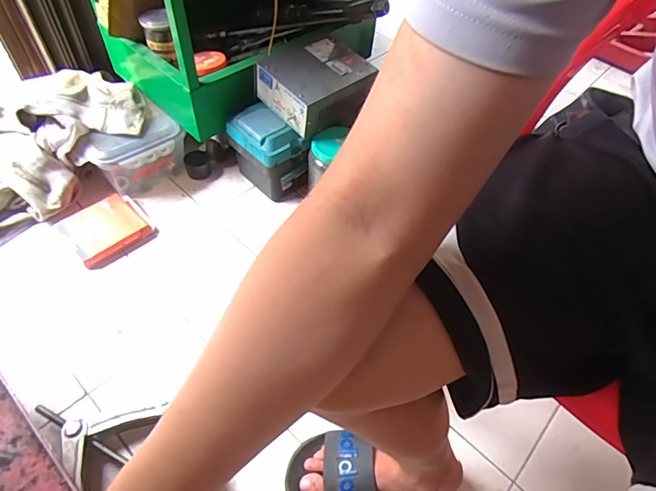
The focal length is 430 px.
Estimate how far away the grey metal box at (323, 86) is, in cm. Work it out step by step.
Edge pixels: (258, 61), (350, 126)
Physical size ≈ 25.4 cm
Apparent size = √((350 − 258)² + (126 − 61)²) = 113 px
Distance from the camera = focal length × physical size ÷ apparent size = 430 × 25.4 ÷ 113 = 96.7 cm
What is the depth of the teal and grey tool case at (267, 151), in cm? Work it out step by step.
Edge pixels: (231, 118), (305, 183)
Physical size ≈ 23.1 cm
Apparent size = √((305 − 231)² + (183 − 118)²) = 98 px
Distance from the camera = focal length × physical size ÷ apparent size = 430 × 23.1 ÷ 98 = 101.4 cm
